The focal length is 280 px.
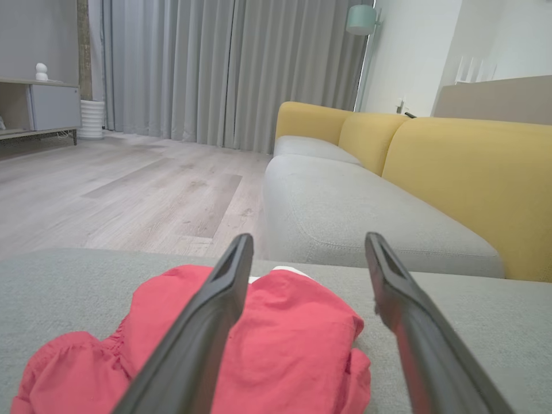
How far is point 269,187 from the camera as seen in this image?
117.6 cm

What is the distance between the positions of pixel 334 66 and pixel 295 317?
3.67 meters

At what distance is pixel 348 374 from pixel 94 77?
3710mm

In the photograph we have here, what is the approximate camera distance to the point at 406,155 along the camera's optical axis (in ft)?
4.44

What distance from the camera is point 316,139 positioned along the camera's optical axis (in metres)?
2.60

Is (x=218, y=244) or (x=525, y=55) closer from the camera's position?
(x=218, y=244)

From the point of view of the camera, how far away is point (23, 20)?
7.262ft

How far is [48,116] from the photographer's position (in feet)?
7.15

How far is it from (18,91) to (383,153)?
242.4 centimetres

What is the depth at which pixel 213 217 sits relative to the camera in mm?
1474

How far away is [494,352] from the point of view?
25.0 cm

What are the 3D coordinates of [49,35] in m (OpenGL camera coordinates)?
(-1.871, 1.419, -2.468)

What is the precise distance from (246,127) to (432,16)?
2.28 metres

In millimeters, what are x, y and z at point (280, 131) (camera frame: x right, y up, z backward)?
(48, 752, -2863)

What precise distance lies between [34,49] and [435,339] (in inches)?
127.85

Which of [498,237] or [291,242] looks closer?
[291,242]

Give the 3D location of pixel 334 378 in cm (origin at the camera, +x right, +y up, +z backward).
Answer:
(4.0, -11.8, -18.4)

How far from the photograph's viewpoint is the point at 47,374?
0.17 m

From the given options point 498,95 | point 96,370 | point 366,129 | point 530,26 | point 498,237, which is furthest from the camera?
point 366,129

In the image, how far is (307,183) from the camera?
0.93 meters

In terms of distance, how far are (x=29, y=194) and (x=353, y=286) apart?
5.556 ft

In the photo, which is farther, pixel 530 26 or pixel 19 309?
pixel 530 26

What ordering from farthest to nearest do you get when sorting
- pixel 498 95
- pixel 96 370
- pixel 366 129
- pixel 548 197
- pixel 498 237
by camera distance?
pixel 366 129
pixel 498 95
pixel 498 237
pixel 548 197
pixel 96 370
